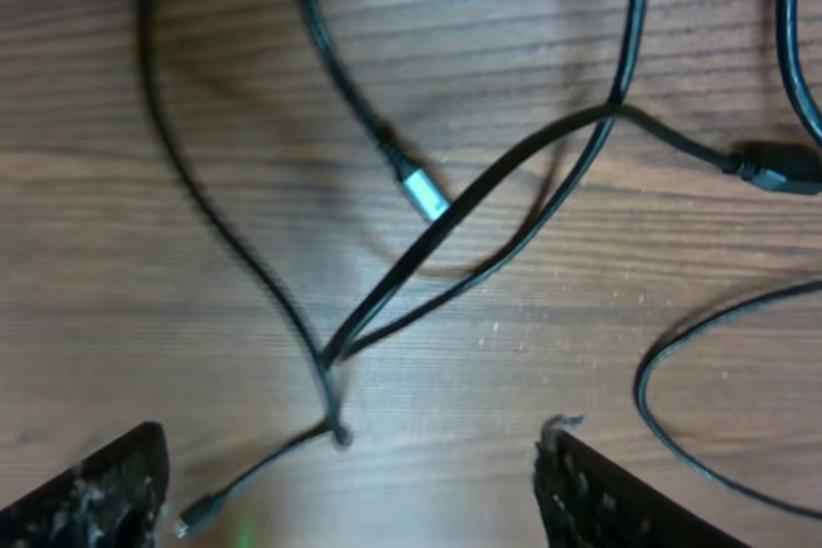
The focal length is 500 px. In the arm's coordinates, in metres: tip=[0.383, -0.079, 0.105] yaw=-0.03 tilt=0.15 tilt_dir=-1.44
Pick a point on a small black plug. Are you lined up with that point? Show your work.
Small black plug: at (783, 168)
Going straight down, the gripper lands at: (348, 199)
Error right in the image ≈ 0.154 m
Error up in the image ≈ 0.017 m
Image right, in the arm's axes = (cos(yaw), sin(yaw)) = (cos(-0.03), sin(-0.03)) = (1.000, -0.030)
Image up, in the arm's axes = (-sin(yaw), cos(yaw)) = (0.030, 1.000)
Move = error right · image right + error up · image up = 0.154 · (1.000, -0.030) + 0.017 · (0.030, 1.000) = (0.155, 0.012) m
New position = tip + move = (0.383, -0.079) + (0.155, 0.012) = (0.538, -0.067) m
Distance to move = √(0.155² + 0.012²) = 0.155 m
Lined up (within 0.02 m)? 0.155 ≥ 0.02, so no
